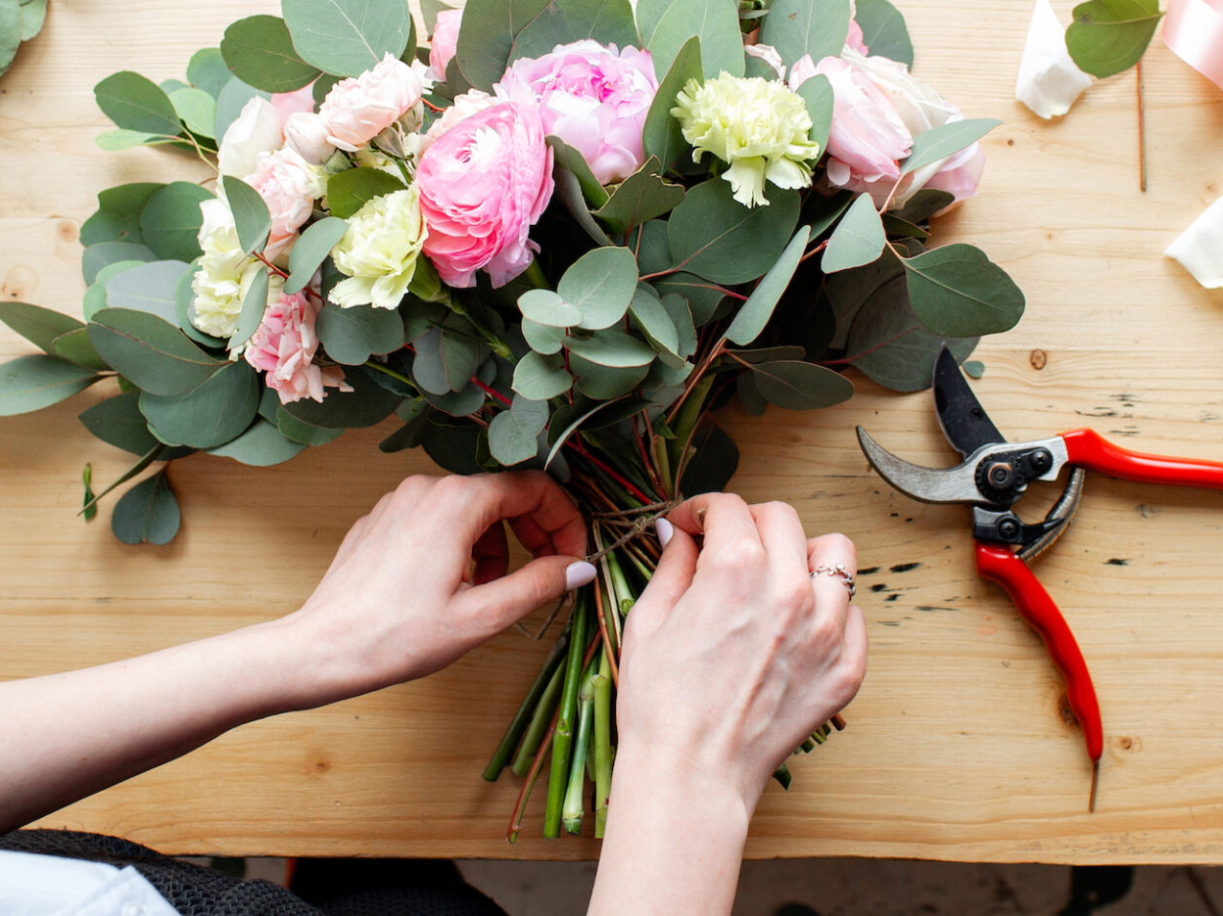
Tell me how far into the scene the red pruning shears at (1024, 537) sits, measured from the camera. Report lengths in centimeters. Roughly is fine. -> Approximately 64 cm.
